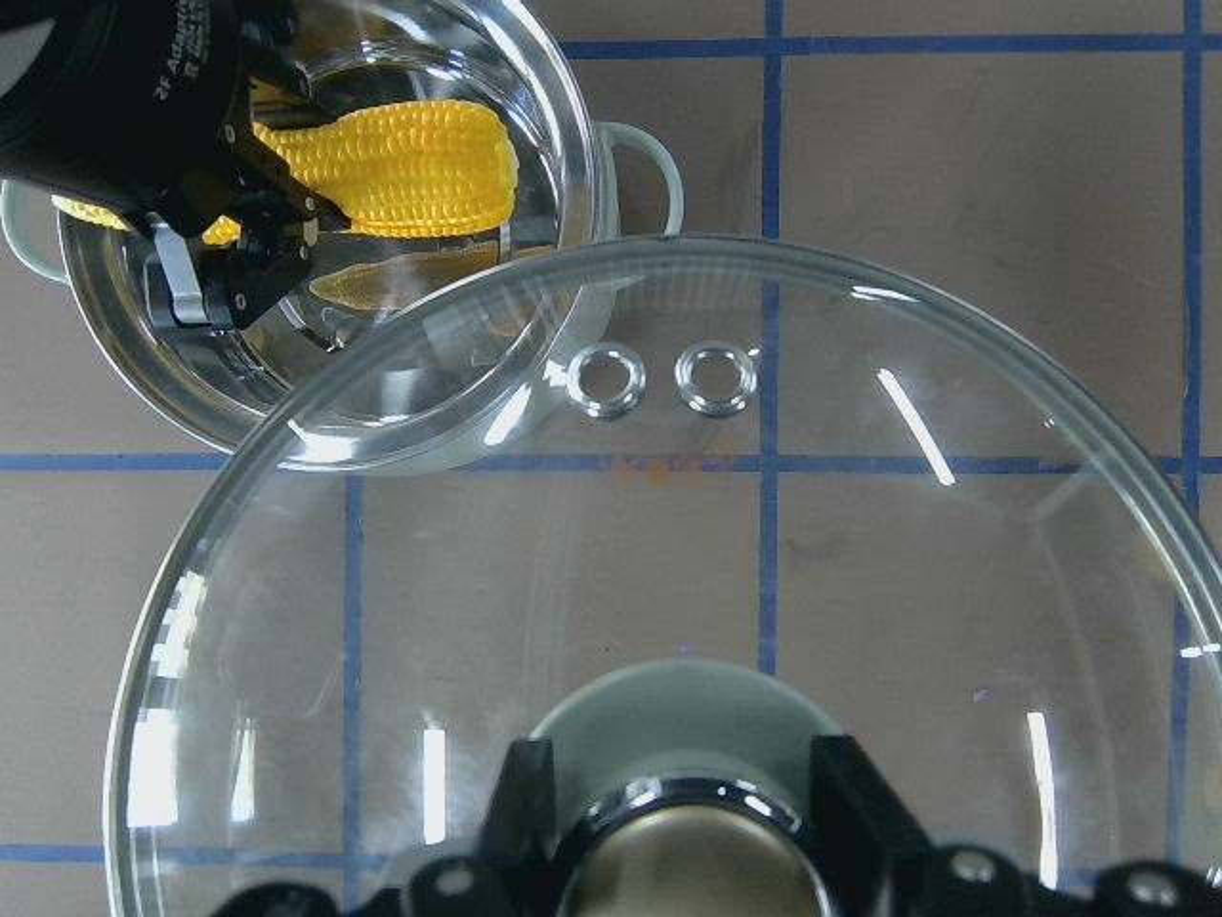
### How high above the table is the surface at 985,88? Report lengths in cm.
0.0 cm.

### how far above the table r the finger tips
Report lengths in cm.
35.3 cm.

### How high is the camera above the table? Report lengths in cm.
51.1 cm.

